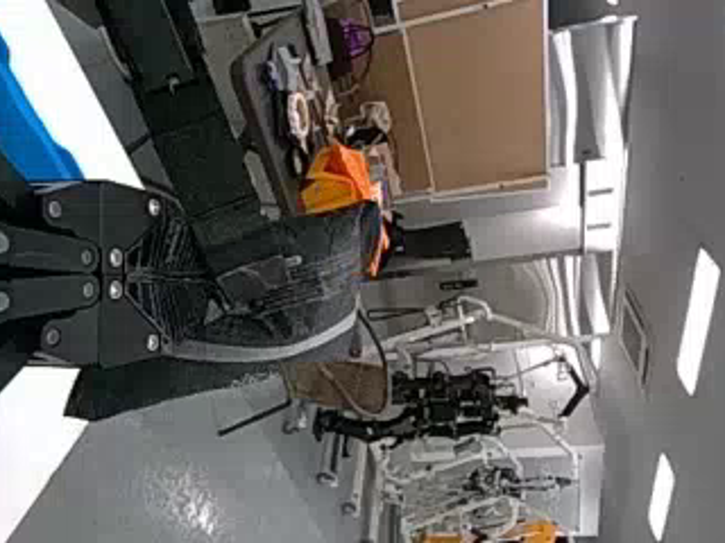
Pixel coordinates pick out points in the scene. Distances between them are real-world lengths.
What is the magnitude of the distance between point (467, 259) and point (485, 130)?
1.933 metres

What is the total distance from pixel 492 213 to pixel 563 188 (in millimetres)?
807

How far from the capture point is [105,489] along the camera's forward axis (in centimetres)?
156.3

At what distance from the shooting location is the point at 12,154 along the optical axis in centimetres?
44.9

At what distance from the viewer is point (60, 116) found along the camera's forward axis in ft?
1.832

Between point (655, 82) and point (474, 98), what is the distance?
1590mm

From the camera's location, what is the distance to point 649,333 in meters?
4.588

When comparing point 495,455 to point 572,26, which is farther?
point 495,455

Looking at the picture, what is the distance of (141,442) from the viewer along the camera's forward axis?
1.744m

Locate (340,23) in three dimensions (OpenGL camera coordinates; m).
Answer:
(-0.123, 1.438, -2.829)

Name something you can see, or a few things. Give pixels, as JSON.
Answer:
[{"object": "package", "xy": [293, 290]}]

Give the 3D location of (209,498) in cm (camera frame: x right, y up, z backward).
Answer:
(-64.9, -96.9, -209.0)

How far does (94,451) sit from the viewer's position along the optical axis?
1.544 m

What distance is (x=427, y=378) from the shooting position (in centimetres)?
307.3

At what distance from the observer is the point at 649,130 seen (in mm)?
4022

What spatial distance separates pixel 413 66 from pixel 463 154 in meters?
0.739

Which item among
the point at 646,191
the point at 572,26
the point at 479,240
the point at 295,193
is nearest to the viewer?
the point at 295,193

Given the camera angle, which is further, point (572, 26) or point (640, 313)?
point (640, 313)
